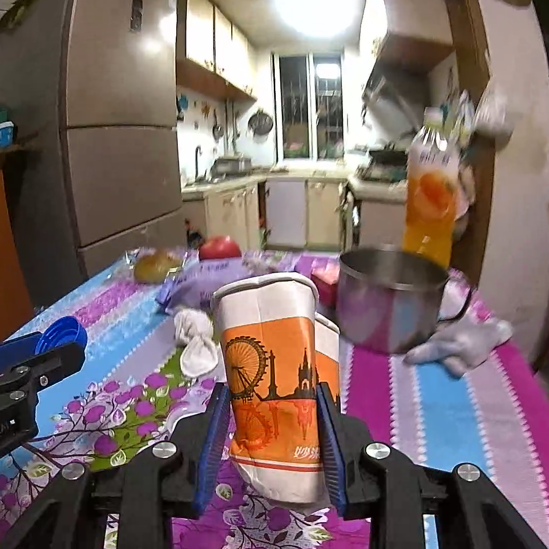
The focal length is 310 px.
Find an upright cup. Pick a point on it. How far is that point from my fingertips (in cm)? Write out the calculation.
Where the fingertips would meet: at (274, 397), depth ~ 12.9 cm
Upright cup: at (274, 370), depth ~ 10.6 cm
Forward = object depth - fingertip depth = 10.6 - 12.9 = -2.3 cm
Right of the fingertips ~ 0.0 cm
Down from the fingertips ~ -1.6 cm
Distance = sqrt(forward**2 + right**2 + down**2) = sqrt((-2.3)**2 + 0.0**2 + (-1.6)**2) = 2.8 cm
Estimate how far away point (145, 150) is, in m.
0.888
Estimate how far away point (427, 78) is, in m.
1.447
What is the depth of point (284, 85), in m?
2.702
